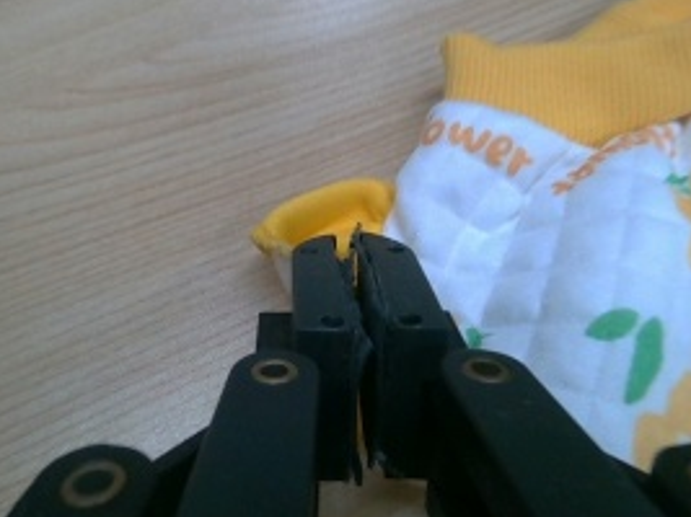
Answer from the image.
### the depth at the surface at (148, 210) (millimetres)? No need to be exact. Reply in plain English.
125 millimeters, roughly.

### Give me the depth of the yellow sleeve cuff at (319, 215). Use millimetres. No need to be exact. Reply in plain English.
Depth: 100 millimeters.

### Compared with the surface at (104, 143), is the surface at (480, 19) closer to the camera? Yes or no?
No

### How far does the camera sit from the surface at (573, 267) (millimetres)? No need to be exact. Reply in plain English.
About 104 millimeters from the camera.

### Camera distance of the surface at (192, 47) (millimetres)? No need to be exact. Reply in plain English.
Roughly 147 millimeters.

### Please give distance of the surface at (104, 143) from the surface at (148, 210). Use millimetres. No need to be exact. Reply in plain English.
It's about 23 millimeters.

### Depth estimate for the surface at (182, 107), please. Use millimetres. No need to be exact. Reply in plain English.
It's about 139 millimeters away.

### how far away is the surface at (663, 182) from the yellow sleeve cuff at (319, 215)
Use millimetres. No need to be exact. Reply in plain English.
Straight line: 67 millimeters.

